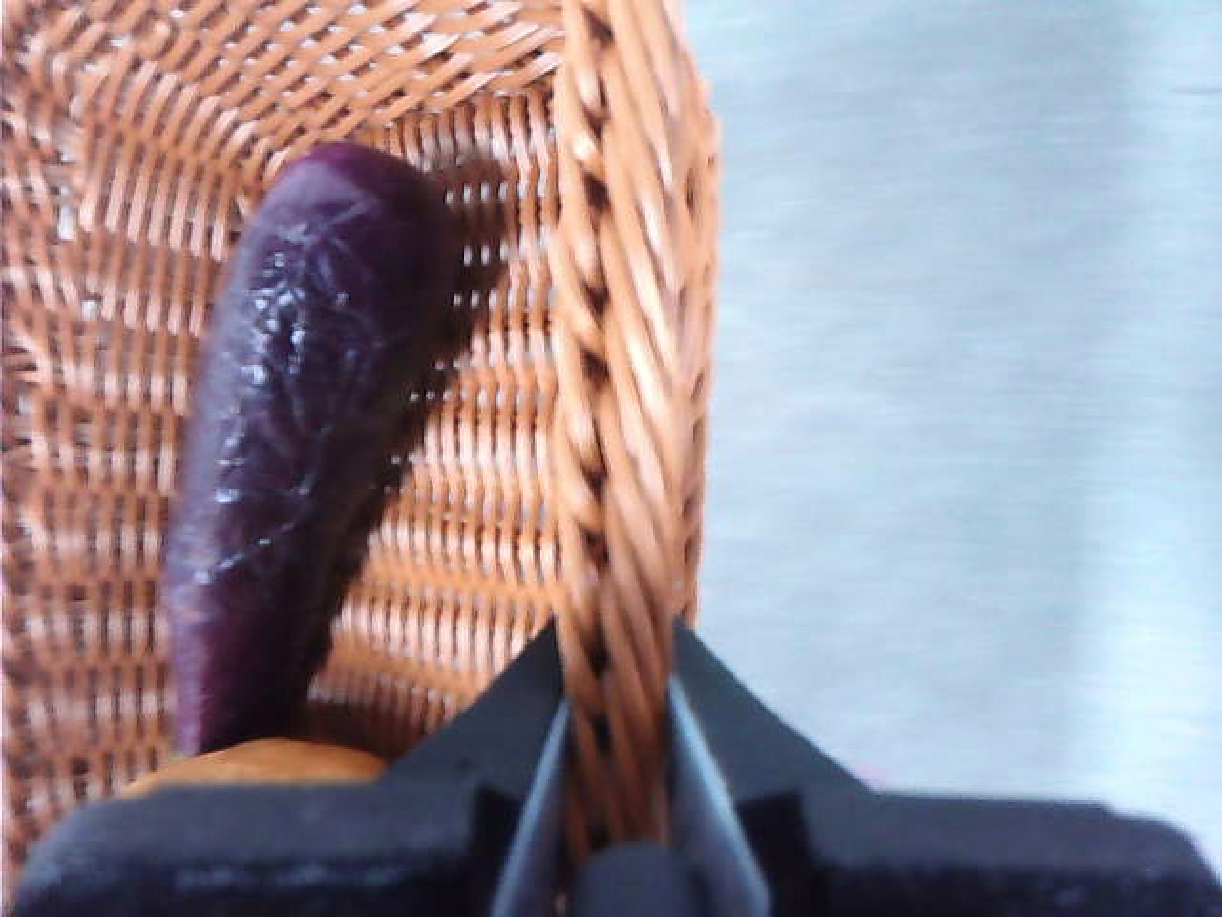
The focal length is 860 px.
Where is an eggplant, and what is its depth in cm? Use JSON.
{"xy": [308, 419], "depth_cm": 19.0}
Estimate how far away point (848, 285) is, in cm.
32.8
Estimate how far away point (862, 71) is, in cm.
34.6
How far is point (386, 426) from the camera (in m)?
0.199
